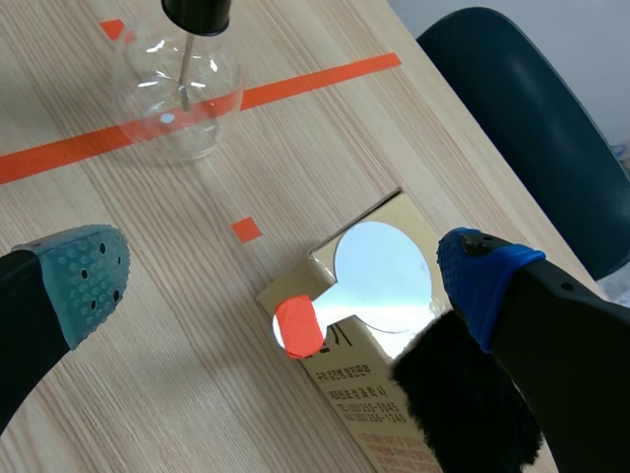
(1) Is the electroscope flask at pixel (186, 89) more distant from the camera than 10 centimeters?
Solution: yes
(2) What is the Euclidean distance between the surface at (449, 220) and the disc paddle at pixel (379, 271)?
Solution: 22.8 centimeters
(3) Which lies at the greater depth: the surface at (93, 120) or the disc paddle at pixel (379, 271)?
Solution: the surface at (93, 120)
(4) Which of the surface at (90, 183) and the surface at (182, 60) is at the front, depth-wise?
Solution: the surface at (182, 60)
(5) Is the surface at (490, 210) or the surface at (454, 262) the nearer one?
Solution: the surface at (454, 262)
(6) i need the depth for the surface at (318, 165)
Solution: 38.4 centimeters
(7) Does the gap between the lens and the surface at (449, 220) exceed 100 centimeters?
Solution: no
